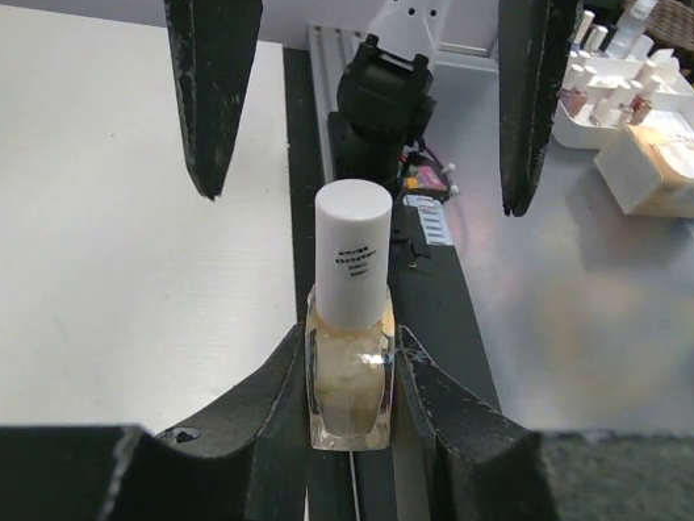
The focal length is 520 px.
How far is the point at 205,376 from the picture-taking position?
1.300 feet

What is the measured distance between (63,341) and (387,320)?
1.162 feet

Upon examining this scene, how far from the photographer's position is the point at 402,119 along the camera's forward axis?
45.8 cm

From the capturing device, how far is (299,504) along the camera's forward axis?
106mm

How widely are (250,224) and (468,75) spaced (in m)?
0.441

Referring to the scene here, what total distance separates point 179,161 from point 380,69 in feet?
0.743

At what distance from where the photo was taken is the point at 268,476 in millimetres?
70

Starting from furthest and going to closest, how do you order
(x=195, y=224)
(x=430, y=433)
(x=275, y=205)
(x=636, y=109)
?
1. (x=636, y=109)
2. (x=275, y=205)
3. (x=195, y=224)
4. (x=430, y=433)

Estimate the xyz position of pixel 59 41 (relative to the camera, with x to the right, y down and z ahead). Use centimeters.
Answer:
(-33.7, -25.7, 61.5)

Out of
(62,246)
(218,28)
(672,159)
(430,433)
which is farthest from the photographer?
(672,159)

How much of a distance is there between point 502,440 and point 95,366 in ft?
1.246

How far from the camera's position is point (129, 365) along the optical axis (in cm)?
38.9

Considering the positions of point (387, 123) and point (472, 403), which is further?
point (387, 123)

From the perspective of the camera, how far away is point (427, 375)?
0.347 feet

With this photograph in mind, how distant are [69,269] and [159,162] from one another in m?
0.149

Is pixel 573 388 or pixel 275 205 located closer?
pixel 573 388

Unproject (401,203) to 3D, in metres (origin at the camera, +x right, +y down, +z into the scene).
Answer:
(0.058, -0.061, 0.553)

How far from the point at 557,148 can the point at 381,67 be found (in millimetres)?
350

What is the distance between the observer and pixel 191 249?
0.468 meters

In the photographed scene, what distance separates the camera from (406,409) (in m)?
0.094

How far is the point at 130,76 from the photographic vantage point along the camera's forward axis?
60.2 cm

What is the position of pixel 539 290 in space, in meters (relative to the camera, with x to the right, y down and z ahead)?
(0.197, 0.030, 0.521)

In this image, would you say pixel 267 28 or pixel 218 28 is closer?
pixel 218 28
